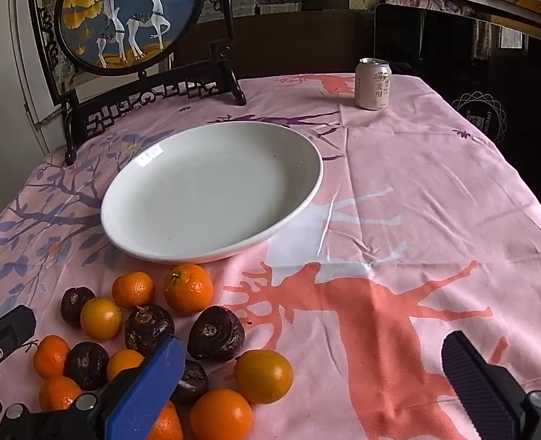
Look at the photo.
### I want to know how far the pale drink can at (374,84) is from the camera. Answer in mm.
479mm.

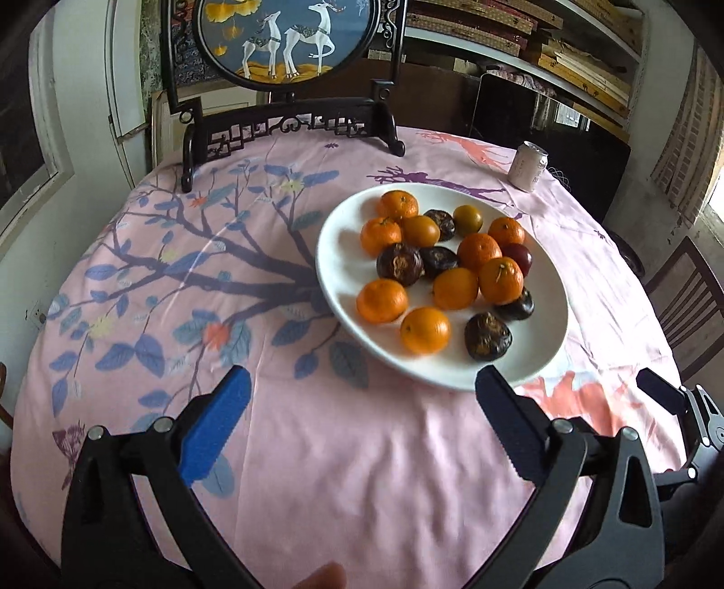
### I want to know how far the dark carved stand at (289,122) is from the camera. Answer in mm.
415mm.

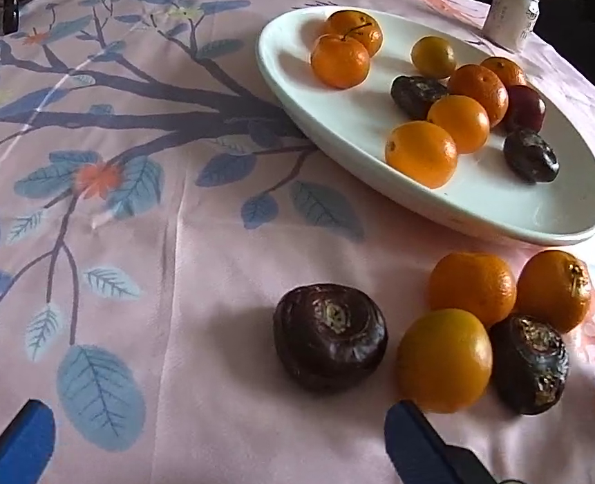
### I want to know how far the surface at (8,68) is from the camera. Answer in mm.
257mm.

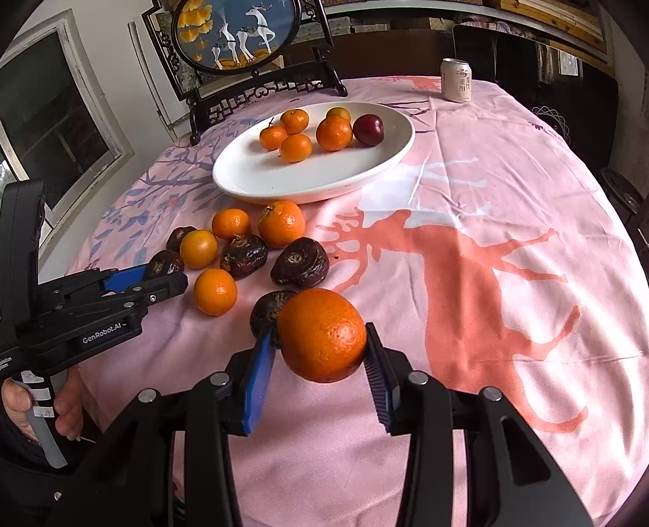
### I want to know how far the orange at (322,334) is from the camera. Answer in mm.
98mm.

